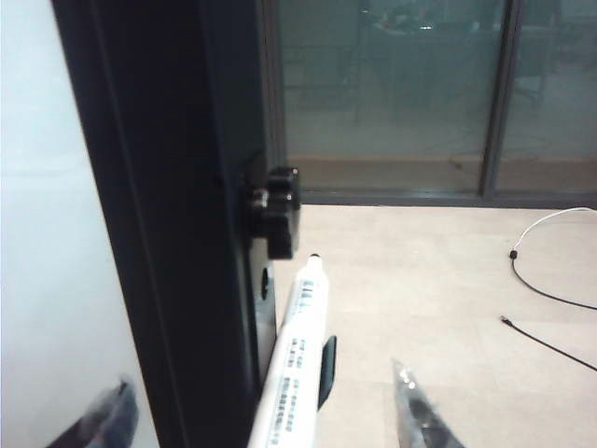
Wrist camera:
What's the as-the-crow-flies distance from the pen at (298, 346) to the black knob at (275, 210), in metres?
They're about 0.049 metres apart.
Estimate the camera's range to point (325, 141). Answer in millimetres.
Roughly 2085 millimetres.
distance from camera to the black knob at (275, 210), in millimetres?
97 millimetres, roughly.
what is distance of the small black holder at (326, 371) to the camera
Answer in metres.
Maybe 0.125 metres.
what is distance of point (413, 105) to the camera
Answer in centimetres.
The depth is 198.4 centimetres.
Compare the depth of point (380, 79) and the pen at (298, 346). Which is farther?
The farther one is point (380, 79).
